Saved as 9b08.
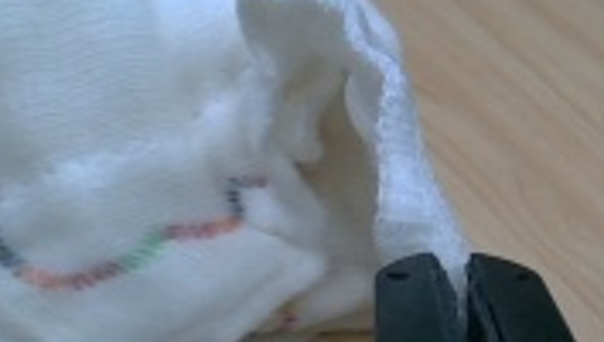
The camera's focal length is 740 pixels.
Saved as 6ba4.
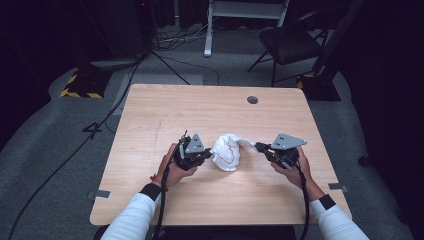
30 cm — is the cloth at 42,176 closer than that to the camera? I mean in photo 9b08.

Yes.

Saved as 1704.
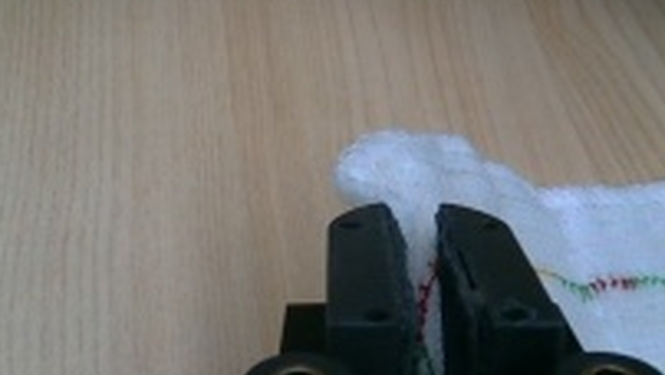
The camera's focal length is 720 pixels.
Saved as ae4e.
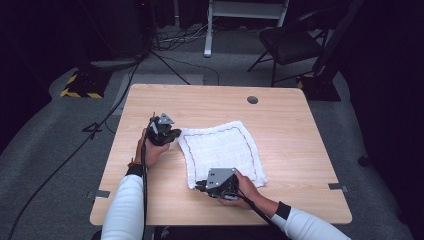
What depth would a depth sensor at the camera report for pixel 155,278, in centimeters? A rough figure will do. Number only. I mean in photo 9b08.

17

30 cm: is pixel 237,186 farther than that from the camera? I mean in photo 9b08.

No.

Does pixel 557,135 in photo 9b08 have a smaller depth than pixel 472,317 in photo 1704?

No.

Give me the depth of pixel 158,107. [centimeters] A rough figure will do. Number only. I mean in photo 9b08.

17

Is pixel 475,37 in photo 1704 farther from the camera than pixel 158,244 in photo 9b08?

Yes.

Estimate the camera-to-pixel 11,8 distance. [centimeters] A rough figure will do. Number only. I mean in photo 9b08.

16

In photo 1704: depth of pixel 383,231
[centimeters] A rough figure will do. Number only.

10

